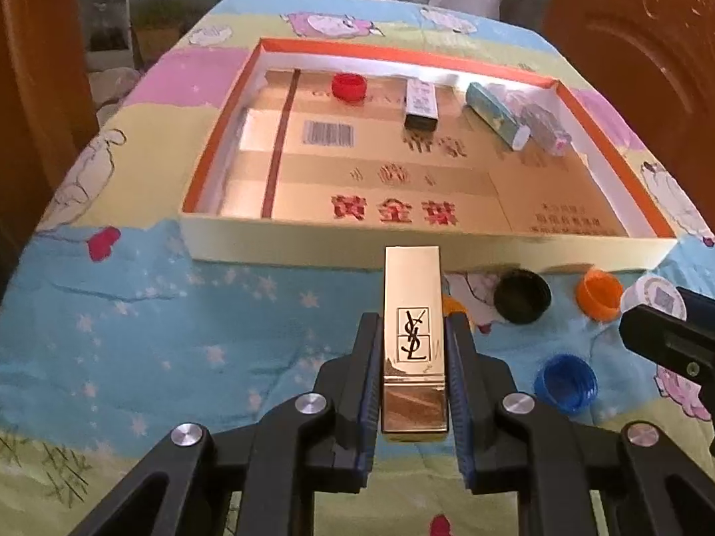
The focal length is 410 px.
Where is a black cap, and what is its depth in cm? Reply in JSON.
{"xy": [521, 293], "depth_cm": 21.2}
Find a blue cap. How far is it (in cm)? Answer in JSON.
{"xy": [566, 383], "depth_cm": 18.3}
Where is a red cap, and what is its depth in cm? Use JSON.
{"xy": [347, 85], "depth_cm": 34.1}
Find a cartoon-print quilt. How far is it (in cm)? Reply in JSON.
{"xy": [114, 341], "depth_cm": 14.4}
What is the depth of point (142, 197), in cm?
20.6
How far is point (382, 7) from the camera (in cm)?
56.8
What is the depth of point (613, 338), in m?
0.21
